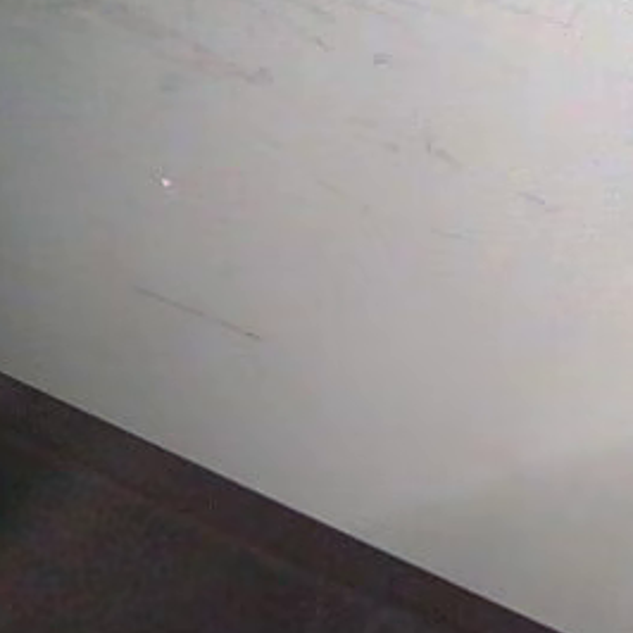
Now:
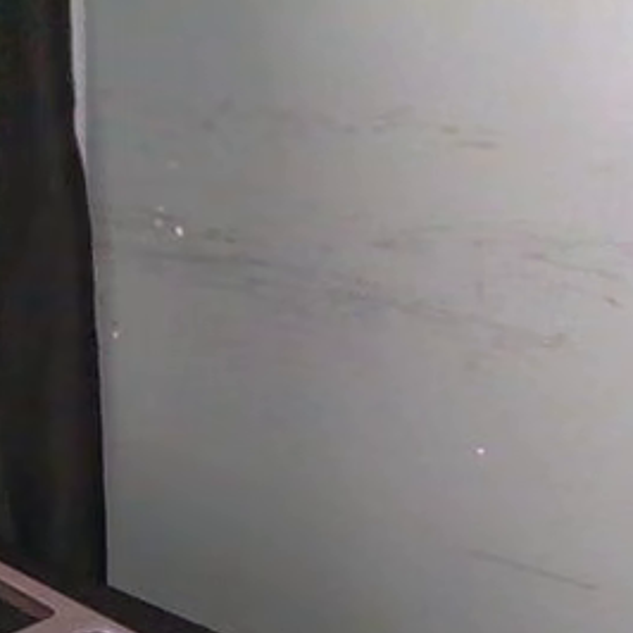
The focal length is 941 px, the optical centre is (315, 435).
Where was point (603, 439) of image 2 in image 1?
[288, 186]
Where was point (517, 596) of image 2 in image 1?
[181, 339]
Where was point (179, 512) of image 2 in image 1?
out of view
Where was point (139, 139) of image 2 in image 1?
out of view
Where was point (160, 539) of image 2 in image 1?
out of view
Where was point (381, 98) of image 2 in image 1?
out of view
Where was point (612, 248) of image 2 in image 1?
out of view
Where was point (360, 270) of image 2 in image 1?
out of view
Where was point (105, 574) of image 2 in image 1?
out of view
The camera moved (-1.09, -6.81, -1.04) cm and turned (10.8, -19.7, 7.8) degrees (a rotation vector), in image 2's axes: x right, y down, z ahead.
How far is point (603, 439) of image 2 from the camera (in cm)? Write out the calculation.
Same point in image 1: (288, 186)
Lens distortion: small
With the camera's turn undone = (288, 186) rotated by (-10.8, 19.7, -7.8) degrees = (594, 347)
Disparity in y = 347 - 439 = -92 px
Pixels from centre = 347 - 435 = -88 px
Depth = (focal length · move down - pixels from centre · move ahead) / disparity = (941 · (-6.81) - (-88) · (-1.04)) / (-92) = (-6408.21 - 91.52) / (-92) = -6499.73 / (-92) = 70.6 cm
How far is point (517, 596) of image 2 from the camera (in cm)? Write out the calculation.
Same point in image 1: (181, 339)
Lens distortion: small
With the camera's turn undone = (181, 339) rotated by (-10.8, 19.7, -7.8) degrees = (508, 515)
Disparity in y = 515 - 596 = -81 px
Pixels from centre = 515 - 435 = 80 px
Depth = (focal length · move down - pixels from centre · move ahead) / disparity = (941 · (-6.81) - 80 · (-1.04)) / (-81) = (-6408.21 - (-83.2)) / (-81) = -6325.01 / (-81) = 78.1 cm
